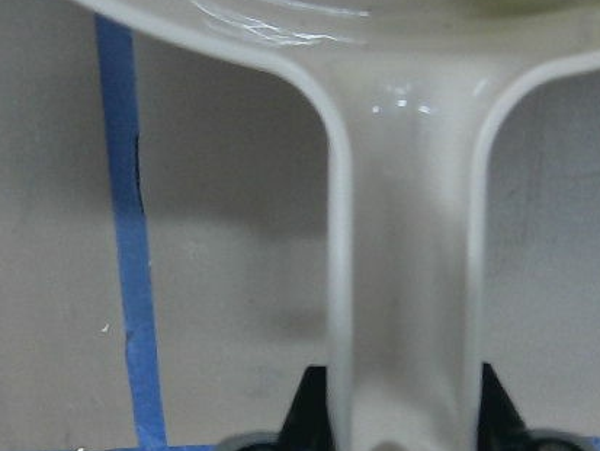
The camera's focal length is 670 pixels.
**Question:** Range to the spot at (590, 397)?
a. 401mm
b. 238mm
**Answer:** b

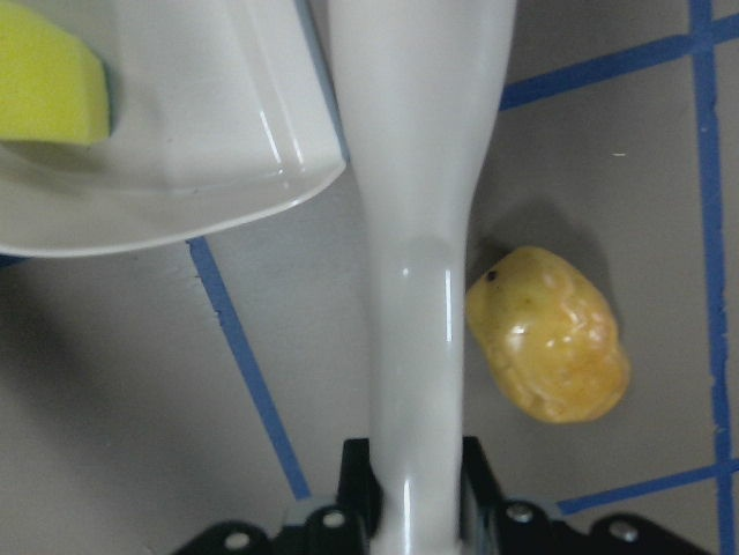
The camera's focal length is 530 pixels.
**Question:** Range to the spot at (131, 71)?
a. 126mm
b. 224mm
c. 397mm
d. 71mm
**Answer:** b

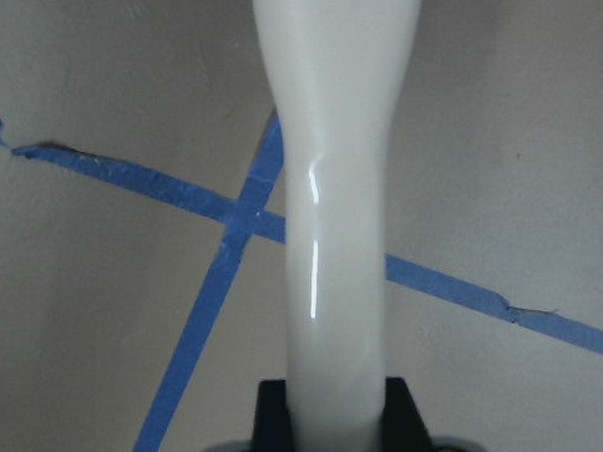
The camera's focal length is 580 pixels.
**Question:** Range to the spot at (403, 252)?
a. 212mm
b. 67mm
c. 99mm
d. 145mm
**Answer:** a

